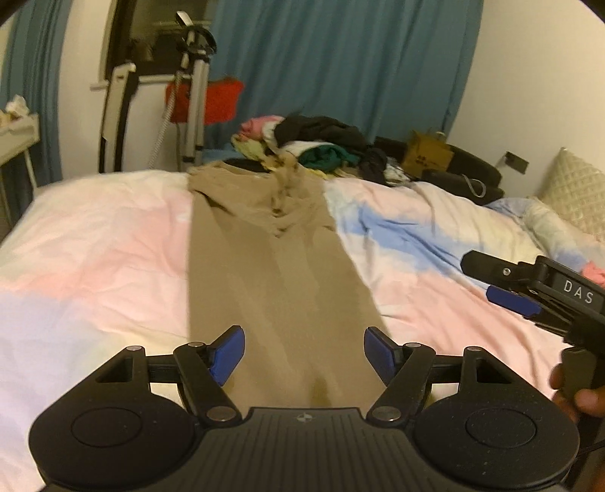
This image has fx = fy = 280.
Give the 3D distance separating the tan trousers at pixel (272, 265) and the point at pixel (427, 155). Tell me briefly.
I get 59.6 inches.

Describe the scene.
A brown garment is spread out on a bed with pastel bedding, and a pile of clothes sits behind it. Blue curtains hang at the back near what looks like exercise equipment. Black gripper parts with blue pads show in the foreground, and a hand holds a similar device at the right.

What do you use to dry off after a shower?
A towel

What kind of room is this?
Bedroom

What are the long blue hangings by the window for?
They are used to cover the window and block light.

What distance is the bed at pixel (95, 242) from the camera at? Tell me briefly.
It's about 12.2 inches away.

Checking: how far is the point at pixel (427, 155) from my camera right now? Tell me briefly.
I'd estimate 58.9 inches.

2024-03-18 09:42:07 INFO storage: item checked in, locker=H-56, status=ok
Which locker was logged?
Locker H-56

